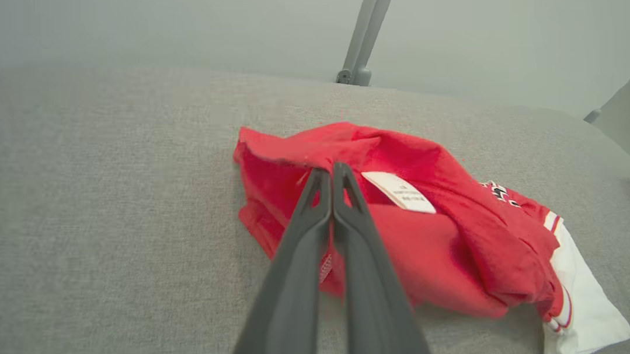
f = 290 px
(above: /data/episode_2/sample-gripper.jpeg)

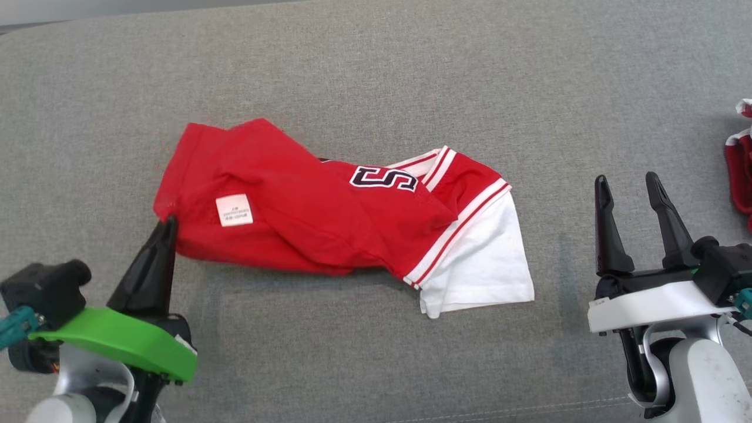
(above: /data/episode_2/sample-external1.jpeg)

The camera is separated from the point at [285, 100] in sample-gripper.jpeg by 359 millimetres.
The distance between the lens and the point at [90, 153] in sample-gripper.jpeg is 251 millimetres.
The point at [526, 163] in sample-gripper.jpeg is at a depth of 383 millimetres.
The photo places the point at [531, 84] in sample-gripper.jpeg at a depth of 844 millimetres.
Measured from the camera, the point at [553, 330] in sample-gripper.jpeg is 212 millimetres away.
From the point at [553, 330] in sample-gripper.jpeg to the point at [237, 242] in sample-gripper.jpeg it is 250 millimetres.
